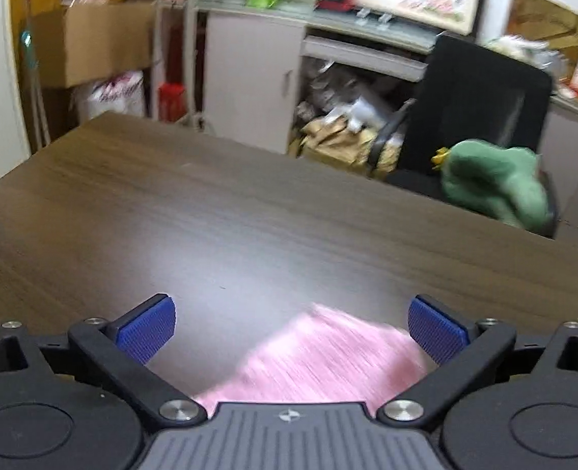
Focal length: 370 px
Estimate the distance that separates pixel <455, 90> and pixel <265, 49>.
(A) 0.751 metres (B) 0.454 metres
A
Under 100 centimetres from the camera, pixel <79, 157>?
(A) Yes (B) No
A
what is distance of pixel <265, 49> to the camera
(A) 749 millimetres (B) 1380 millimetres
B
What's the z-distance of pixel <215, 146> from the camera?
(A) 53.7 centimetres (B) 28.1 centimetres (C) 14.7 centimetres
A
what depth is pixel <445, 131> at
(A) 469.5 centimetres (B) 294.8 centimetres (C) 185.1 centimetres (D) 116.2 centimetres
D
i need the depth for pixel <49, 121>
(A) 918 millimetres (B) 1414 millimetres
B
